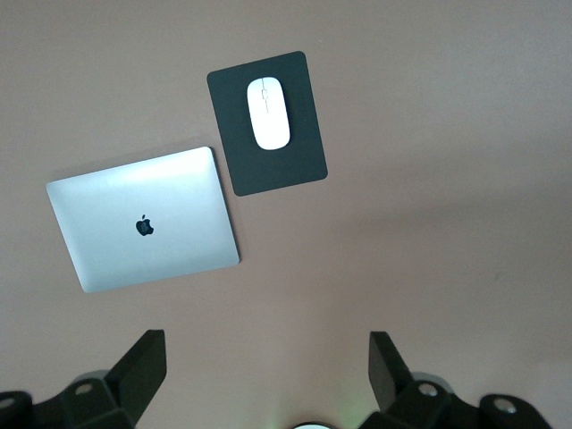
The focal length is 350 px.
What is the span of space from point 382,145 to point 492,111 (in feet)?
0.610

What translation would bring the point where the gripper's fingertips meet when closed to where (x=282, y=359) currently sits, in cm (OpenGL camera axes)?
(-0.1, -21.2, -50.5)

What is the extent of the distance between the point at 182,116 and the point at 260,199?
19.0 centimetres

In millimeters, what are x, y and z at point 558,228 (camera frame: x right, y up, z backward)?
(469, -17, -598)

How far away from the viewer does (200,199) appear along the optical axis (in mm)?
597

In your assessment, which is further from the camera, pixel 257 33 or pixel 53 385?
pixel 53 385

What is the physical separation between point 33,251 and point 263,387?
1.661 feet

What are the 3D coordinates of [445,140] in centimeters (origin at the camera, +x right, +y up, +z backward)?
(26.0, 12.9, -57.3)

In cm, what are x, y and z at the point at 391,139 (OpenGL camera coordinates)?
(17.2, 13.1, -57.5)

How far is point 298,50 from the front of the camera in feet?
1.806

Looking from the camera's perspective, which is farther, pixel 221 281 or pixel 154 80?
pixel 221 281

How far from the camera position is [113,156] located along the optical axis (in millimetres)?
596

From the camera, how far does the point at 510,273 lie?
618mm

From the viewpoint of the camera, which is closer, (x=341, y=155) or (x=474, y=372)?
(x=341, y=155)

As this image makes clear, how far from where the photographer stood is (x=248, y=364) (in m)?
0.673

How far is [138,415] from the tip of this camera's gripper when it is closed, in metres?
0.060

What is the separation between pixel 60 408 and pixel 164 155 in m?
0.540

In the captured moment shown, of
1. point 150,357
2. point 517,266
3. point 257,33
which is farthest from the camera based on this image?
point 517,266

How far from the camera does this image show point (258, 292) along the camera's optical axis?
641 mm

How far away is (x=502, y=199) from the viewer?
59.0cm

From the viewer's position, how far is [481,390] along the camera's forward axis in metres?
0.671

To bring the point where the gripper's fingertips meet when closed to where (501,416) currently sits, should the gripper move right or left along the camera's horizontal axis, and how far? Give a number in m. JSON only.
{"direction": "right", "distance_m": 0.067}

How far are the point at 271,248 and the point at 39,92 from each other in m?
0.471

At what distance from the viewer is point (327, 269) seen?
0.627 metres

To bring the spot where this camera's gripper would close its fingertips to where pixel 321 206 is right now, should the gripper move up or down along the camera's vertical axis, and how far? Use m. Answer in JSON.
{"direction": "up", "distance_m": 0.082}

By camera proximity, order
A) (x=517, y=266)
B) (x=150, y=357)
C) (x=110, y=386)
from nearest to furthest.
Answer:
(x=110, y=386) < (x=150, y=357) < (x=517, y=266)

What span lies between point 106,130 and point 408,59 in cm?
51.3
